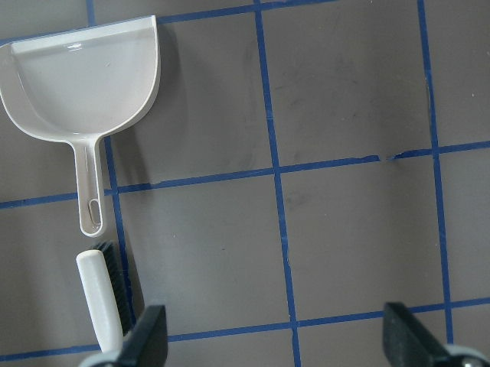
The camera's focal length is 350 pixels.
<question>does the tool need to go right to center on the dustpan handle at 87,157
True or false?</question>
<answer>false</answer>
<question>Looking down the gripper's axis, how far ahead of the tips is the white brush handle at 93,269 in m?</question>
<answer>Roughly 0.317 metres ahead of the tips.</answer>
<question>Compared with the jaws, is the white brush handle at 93,269 on the left or the right?</question>
<answer>I'm going with left.</answer>
